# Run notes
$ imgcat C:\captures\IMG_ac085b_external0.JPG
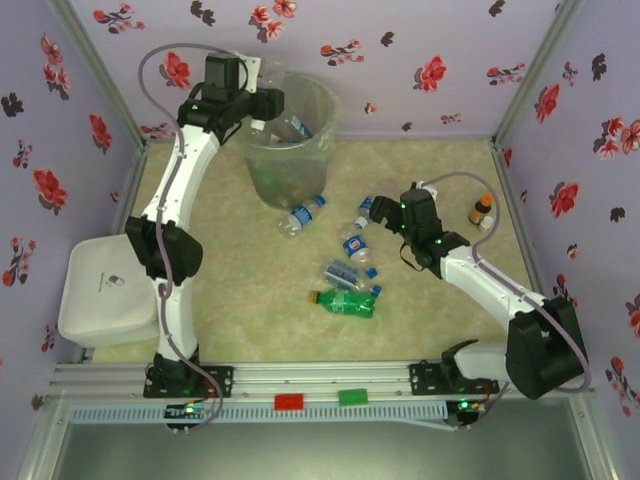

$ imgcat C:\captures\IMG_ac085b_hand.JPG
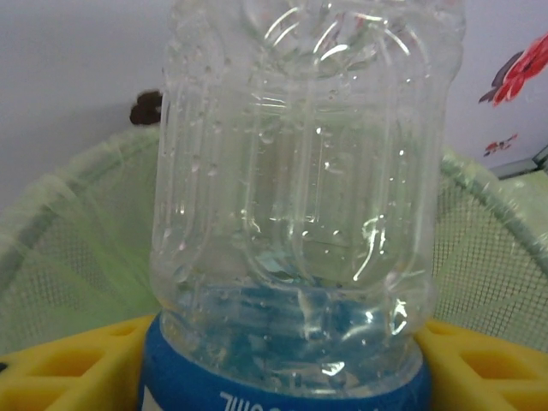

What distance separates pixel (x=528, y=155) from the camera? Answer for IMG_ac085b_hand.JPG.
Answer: approximately 663 mm
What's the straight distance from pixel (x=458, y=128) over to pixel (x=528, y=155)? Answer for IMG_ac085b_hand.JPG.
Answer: approximately 300 mm
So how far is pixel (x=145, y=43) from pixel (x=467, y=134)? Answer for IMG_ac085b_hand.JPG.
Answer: approximately 467 mm
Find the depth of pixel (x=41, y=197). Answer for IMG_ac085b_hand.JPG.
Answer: approximately 149 mm
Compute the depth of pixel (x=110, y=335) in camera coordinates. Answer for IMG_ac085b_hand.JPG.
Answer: approximately 76 mm
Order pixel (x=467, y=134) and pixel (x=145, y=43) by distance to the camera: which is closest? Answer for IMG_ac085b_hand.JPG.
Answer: pixel (x=145, y=43)
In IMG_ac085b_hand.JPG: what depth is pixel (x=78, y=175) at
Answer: approximately 159 mm
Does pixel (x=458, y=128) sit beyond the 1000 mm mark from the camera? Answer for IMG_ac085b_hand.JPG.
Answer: no
